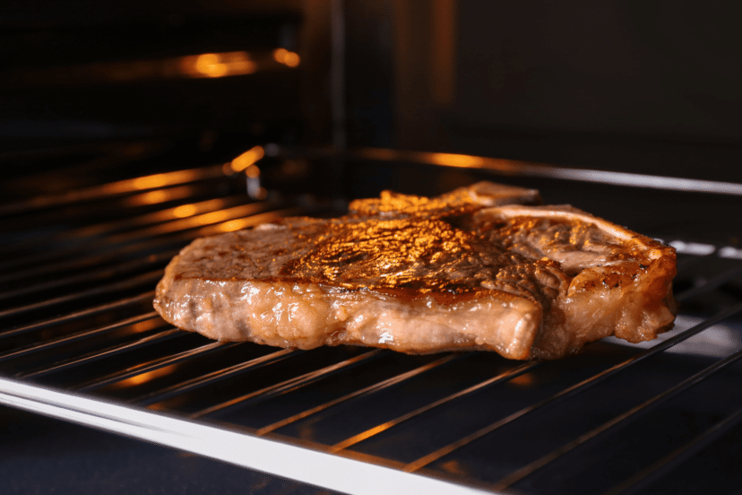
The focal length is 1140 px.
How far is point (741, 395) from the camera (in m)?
0.458
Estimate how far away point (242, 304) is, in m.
0.460
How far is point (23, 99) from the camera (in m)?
0.600
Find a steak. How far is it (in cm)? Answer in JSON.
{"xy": [427, 280], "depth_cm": 45.7}
